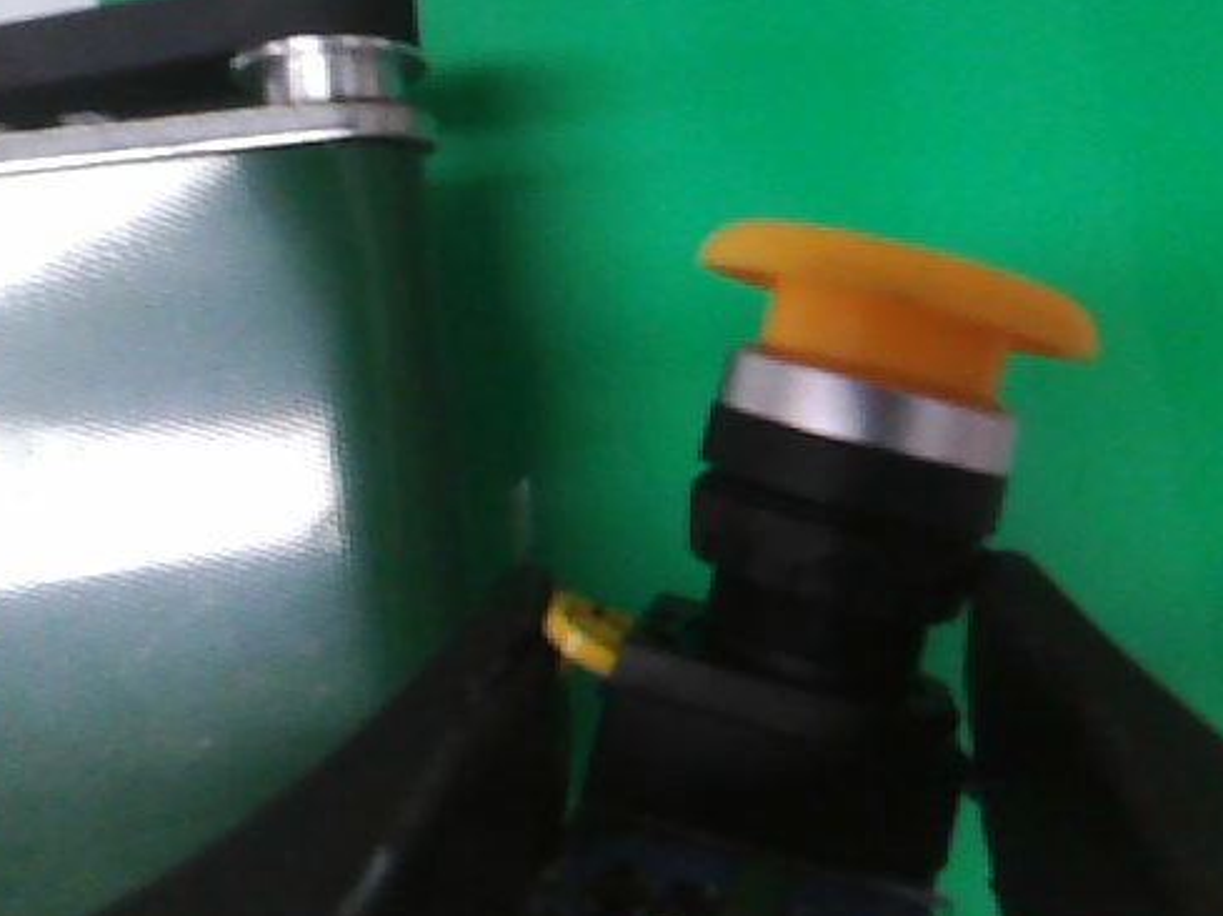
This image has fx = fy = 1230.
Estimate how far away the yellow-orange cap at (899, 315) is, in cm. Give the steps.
Actual size ≈ 3.6 cm
Edges: (715, 269), (1066, 357)
Apparent size = √((1066 − 715)² + (357 − 269)²) = 362 px
Depth = focal length × actual size / apparent size = 1230 × 3.6 / 362 = 12.2 cm
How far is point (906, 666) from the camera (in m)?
0.09
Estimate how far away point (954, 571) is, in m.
0.11
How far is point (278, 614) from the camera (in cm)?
17.0
